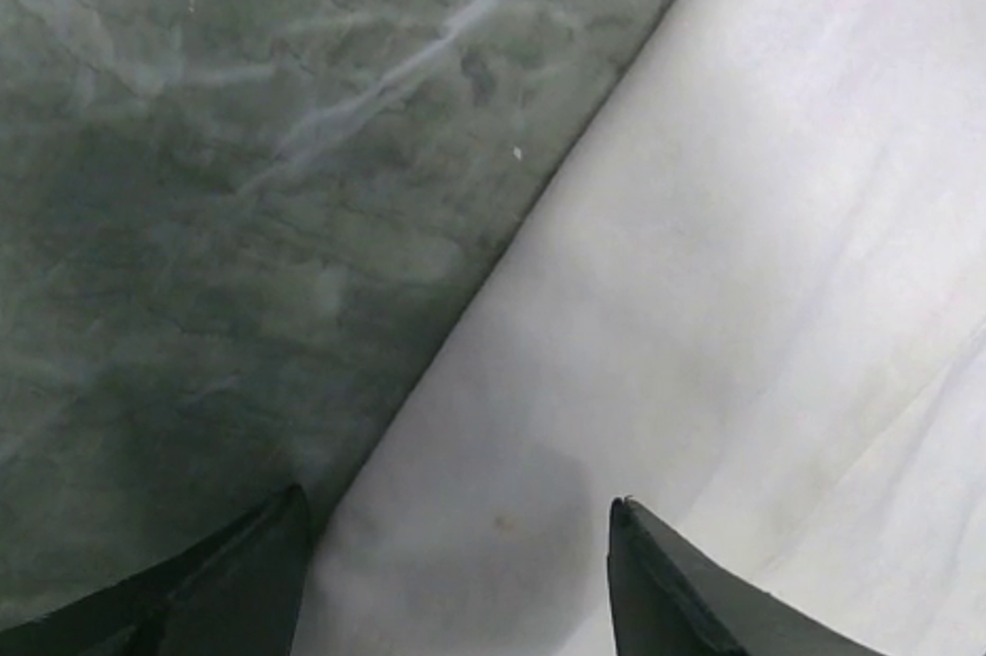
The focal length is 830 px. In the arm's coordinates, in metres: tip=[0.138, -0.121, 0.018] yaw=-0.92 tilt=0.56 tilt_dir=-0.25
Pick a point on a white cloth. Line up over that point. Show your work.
White cloth: at (826, 303)
Spot straight below the gripper: (428, 474)
Error right in the image ≈ 0.092 m
Error up in the image ≈ 0.020 m
Image right, in the arm's axes = (cos(yaw), sin(yaw)) = (cos(-0.92), sin(-0.92)) = (0.606, -0.796)
Image up, in the arm's axes = (-sin(yaw), cos(yaw)) = (0.796, 0.606)
Move = error right × image right + error up × image up = 0.092 × (0.606, -0.796) + 0.020 × (0.796, 0.606) = (0.072, -0.061) m
Goal = tip + move = (0.138, -0.121) + (0.072, -0.061) = (0.210, -0.182) m
Length of the move = √(0.072² + (-0.061)²) = 0.094 m
Lined up already (within 0.02 m)? 0.094 ≥ 0.02, so no
